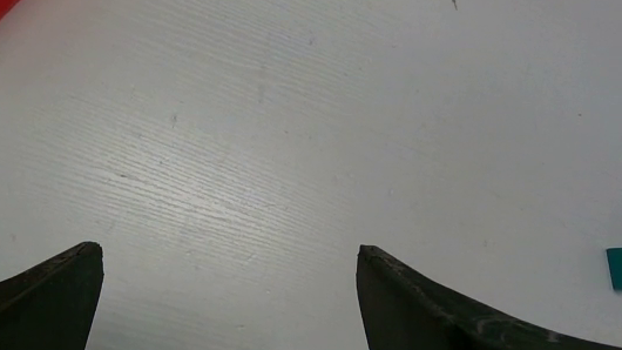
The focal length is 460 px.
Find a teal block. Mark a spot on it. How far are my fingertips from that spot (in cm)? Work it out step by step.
Where the fingertips would meet: pixel (226, 255), depth ≈ 14.9 cm
Teal block: pixel (619, 254), depth ≈ 38.0 cm
Forward = object depth − fingertip depth = 38.0 − 14.9 = 23.1 cm
Right of the fingertips ≈ 31.9 cm
Down from the fingertips ≈ 2.6 cm
Total distance = √(forward² + right² + down²) = √(23.1² + 31.9² + 2.6²) = 39.5 cm
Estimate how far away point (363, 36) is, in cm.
35.5
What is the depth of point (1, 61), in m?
0.29
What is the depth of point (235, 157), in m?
0.32
